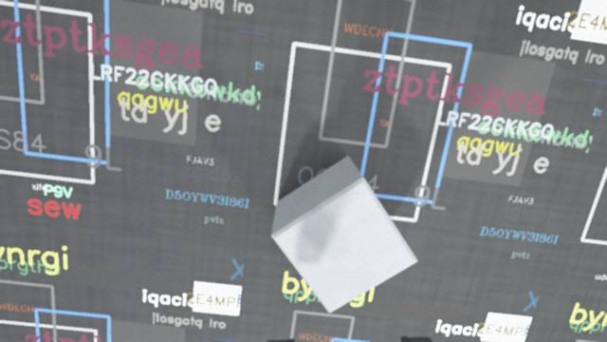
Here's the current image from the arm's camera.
[INFO] the block at [340, 236] range from camera: 13.1 cm.
[INFO] d(the block at [340, 236], the spot at pixel [491, 268]): 10.4 cm.
[INFO] the spot at pixel [338, 304] range from camera: 13.8 cm.
[INFO] the spot at pixel [194, 299]/the spot at pixel [432, 83] farther from lens: The spot at pixel [194, 299].
[INFO] depth of the spot at pixel [246, 184]: 16.8 cm.
[INFO] range to the spot at pixel [553, 91]: 16.0 cm.
